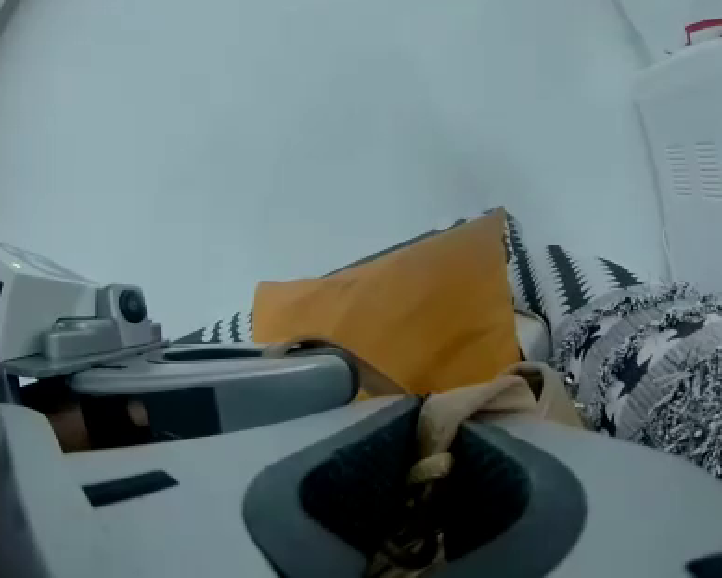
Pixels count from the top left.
Input: In three-dimensional space, how far apart are pixel <257, 80> and pixel <667, 385>?
Output: 92.4 cm
Input: Give me the range from the camera to pixel <500, 309>.
Output: 32.0 cm
Input: Distance of pixel <240, 162> from the lens?
Output: 68.7 cm
